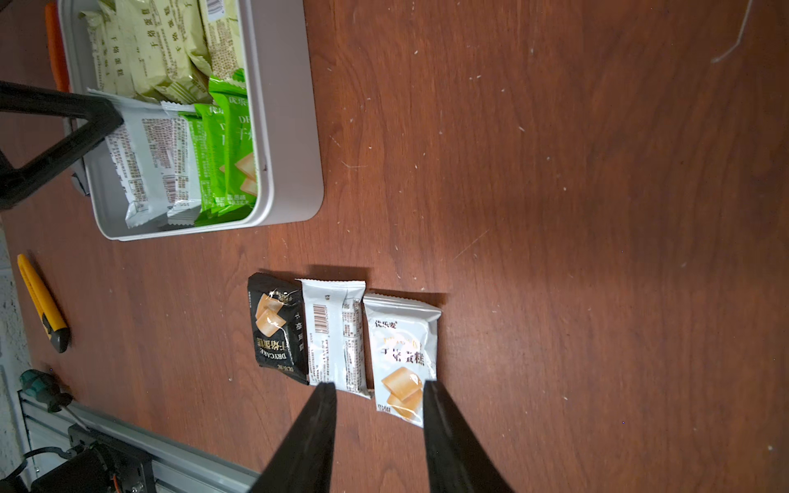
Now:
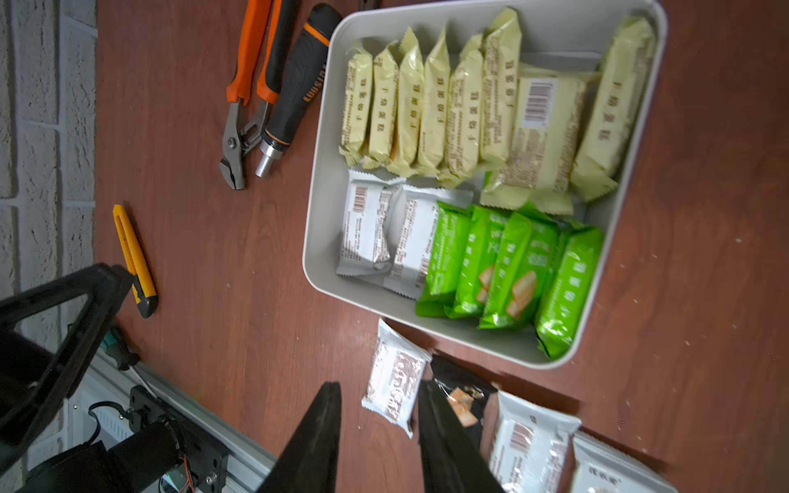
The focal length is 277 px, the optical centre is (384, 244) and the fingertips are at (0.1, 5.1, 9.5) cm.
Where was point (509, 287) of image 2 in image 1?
[231, 166]
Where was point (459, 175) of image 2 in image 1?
[181, 86]
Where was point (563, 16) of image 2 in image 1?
out of view
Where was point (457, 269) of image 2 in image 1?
[215, 173]
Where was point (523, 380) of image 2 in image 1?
[323, 265]
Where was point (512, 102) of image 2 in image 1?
[189, 1]
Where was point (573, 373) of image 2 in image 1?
[352, 241]
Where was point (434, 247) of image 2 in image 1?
[195, 158]
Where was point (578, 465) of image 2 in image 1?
[368, 325]
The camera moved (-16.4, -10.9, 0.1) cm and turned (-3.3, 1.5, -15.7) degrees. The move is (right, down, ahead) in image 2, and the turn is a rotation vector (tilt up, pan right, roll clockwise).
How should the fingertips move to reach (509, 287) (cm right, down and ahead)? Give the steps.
Match in image 1: (231, 166)
Lens distortion: small
Without the rotation = (231, 166) rotated by (3.3, -1.5, 15.7) degrees = (248, 106)
Parallax in x = 248 − 509 = -261 px
Pixels from centre = 248 − 384 = -136 px
Depth = (focal length × move right − pixels from centre × move ahead) ÷ parallax = (277 × (-16.4) − (-136) × 0.1) ÷ (-261) = (-4542.8 − (-13.6)) ÷ (-261) = -4529.2 ÷ (-261) = 17.4 cm
Right of the camera ≈ 7.9 cm
Down from the camera ≈ 2.5 cm
Offset = (right, down, depth) − fingertips = (7.9, 2.5, 17.4) − (0.1, 5.1, 9.5) = (7.8, -2.6, 7.9) cm
Is that point where the fingertips would close? no
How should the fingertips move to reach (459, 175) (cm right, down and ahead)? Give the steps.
Match in image 1: (181, 86)
Lens distortion: small
Without the rotation = (181, 86) rotated by (3.3, -1.5, 15.7) degrees = (217, 7)
Parallax in x = 217 − 459 = -242 px
Pixels from centre = 217 − 384 = -167 px
Depth = (focal length × move right − pixels from centre × move ahead) ÷ parallax = (277 × (-16.4) − (-167) × 0.1) ÷ (-242) = (-4542.8 − (-16.7)) ÷ (-242) = -4526.1 ÷ (-242) = 18.7 cm
Right of the camera ≈ 5.1 cm
Down from the camera ≈ -4.3 cm
Offset = (right, down, depth) − fingertips = (5.1, -4.3, 18.7) − (0.1, 5.1, 9.5) = (5.0, -9.4, 9.2) cm
Is that point where the fingertips would close? no
